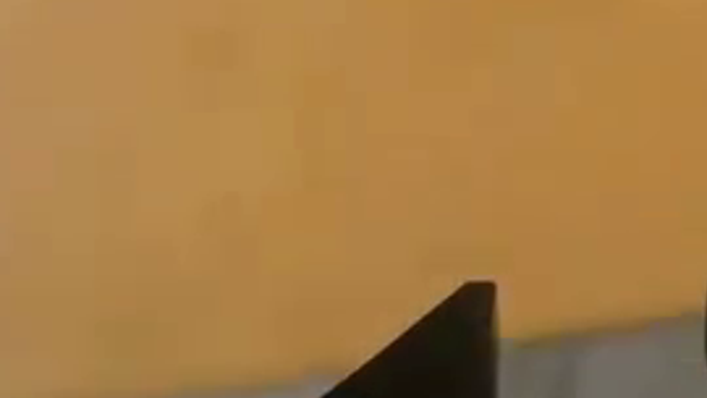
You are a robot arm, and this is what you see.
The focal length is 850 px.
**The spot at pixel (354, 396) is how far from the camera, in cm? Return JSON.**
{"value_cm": 7.5}

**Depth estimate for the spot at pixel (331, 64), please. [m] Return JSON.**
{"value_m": 0.189}

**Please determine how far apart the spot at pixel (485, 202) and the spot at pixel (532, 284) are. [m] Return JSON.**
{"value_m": 0.019}

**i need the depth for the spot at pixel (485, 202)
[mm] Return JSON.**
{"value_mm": 172}

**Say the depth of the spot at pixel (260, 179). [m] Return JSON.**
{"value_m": 0.192}

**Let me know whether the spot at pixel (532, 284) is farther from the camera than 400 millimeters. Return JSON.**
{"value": false}

